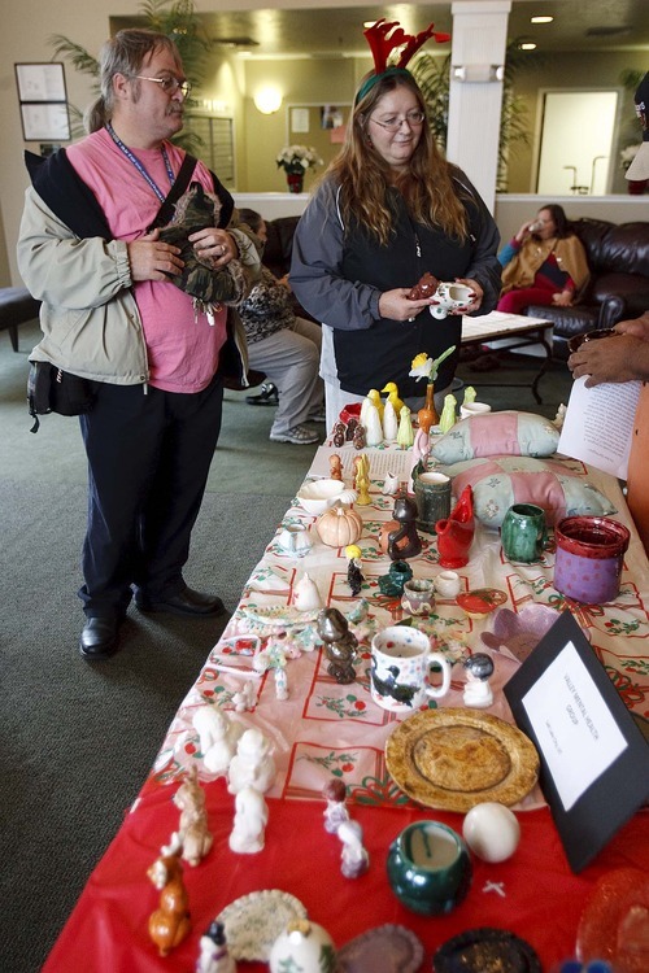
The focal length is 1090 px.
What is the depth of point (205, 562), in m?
4.14
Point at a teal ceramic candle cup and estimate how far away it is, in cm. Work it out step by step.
Pixel: (428, 868)
Edges: (421, 821), (438, 915)
Size in pixels = √((438 - 421)² + (915 - 821)²) = 96 px
True size ≈ 12.3 cm
Distance from the camera = focal length · true size / size in pixels = 1090 · 12.3 / 96 = 139.7 cm
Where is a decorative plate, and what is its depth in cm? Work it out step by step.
Pixel: (461, 759)
Edges: (386, 751), (538, 767)
Size in pixels = √((538 - 386)² + (767 - 751)²) = 153 px
True size ≈ 22.9 cm
Distance from the camera = focal length · true size / size in pixels = 1090 · 22.9 / 153 = 163.1 cm
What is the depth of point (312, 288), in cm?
312.2
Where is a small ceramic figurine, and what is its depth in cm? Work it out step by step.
Pixel: (169, 903)
Edges: (166, 849), (169, 952)
Size in pixels = √((169 - 166)² + (952 - 849)²) = 103 px
True size ≈ 13.1 cm
Distance from the camera = focal length · true size / size in pixels = 1090 · 13.1 / 103 = 138.6 cm
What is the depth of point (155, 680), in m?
3.25
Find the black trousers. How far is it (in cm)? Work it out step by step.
Pixel: (144, 491)
Edges: (116, 612), (165, 392)
Size in pixels = √((165 - 116)² + (612 - 392)²) = 225 px
True size ≈ 65.2 cm
Distance from the camera = focal length · true size / size in pixels = 1090 · 65.2 / 225 = 315.9 cm
